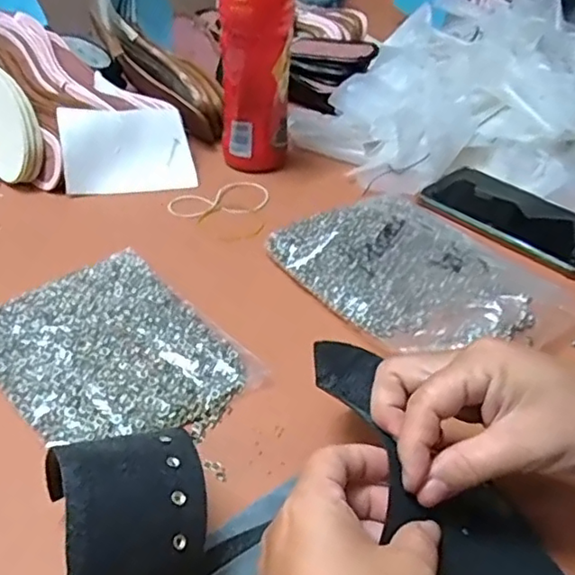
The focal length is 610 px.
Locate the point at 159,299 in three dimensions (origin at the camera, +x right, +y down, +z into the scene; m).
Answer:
(-0.095, 0.009, 0.443)

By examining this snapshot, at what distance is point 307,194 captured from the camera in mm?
595

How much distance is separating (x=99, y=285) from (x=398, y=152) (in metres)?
0.329

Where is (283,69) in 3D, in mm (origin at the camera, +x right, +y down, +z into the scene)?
(-5, -193, 562)

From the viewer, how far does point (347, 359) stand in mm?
364

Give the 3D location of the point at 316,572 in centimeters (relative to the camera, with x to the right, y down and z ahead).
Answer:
(1.1, 10.3, 21.3)

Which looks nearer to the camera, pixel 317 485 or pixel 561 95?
pixel 317 485

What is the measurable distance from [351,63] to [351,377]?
1.476 feet

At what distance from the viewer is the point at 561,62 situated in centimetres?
63.5

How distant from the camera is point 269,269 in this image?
0.501m

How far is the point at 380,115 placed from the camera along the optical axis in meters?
0.643

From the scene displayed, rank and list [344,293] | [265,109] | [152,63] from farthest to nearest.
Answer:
[152,63], [265,109], [344,293]

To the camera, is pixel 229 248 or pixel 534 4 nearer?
pixel 229 248

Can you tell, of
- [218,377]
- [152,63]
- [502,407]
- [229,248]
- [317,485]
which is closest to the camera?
[317,485]

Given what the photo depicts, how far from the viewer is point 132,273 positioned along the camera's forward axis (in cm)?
46.3

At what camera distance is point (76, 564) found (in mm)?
203

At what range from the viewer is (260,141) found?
1.959 ft

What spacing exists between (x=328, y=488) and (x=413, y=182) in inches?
16.36

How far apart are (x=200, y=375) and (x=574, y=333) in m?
0.268

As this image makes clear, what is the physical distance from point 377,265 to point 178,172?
0.767 ft

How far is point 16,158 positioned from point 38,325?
0.236 metres

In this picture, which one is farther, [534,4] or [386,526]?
[534,4]

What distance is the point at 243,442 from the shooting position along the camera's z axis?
36.0 centimetres
